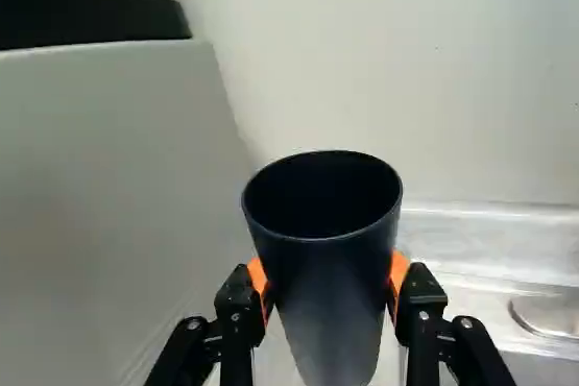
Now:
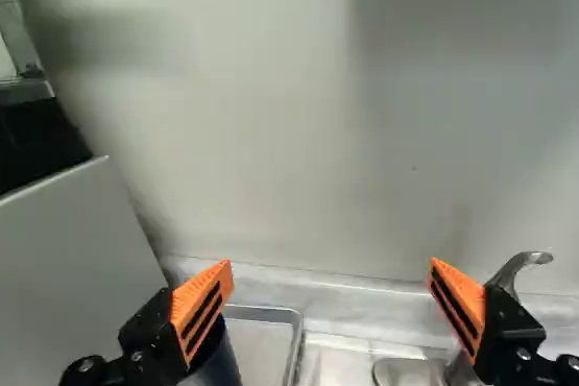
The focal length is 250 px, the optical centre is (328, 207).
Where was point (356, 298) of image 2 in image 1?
[477, 227]
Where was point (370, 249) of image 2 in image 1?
[501, 160]
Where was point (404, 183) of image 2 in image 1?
[567, 50]
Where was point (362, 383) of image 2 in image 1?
[499, 321]
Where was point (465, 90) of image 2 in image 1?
out of view
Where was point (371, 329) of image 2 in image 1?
[494, 267]
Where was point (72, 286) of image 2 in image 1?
[179, 177]
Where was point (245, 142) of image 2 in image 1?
[353, 21]
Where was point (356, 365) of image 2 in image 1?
[485, 303]
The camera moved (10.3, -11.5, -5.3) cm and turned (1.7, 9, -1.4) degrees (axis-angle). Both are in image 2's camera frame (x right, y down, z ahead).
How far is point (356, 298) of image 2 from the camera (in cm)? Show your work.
Same point in image 1: (477, 227)
Lens distortion: small
Without the rotation = (477, 227) rotated by (-1.7, -9, 1.4) degrees = (428, 236)
Shift in x = 428 - 356 = 72 px
Pixels from centre = 428 - 328 = 100 px
Depth = (focal length * move right - pixels from centre * move ahead) / shift = (250 * 10.3 - 100 * (-5.3)) / 72 = (2575 - (-530)) / 72 = 3105 / 72 = 43.1 cm
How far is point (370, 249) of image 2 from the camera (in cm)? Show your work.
Same point in image 1: (501, 160)
Lens distortion: small
Without the rotation = (501, 160) rotated by (-1.7, -9, 1.4) degrees = (448, 175)
Shift in x = 448 - 370 = 78 px
Pixels from centre = 448 - 328 = 120 px
Depth = (focal length * move right - pixels from centre * move ahead) / shift = (250 * 10.3 - 120 * (-5.3)) / 78 = (2575 - (-636)) / 78 = 3211 / 78 = 41.2 cm
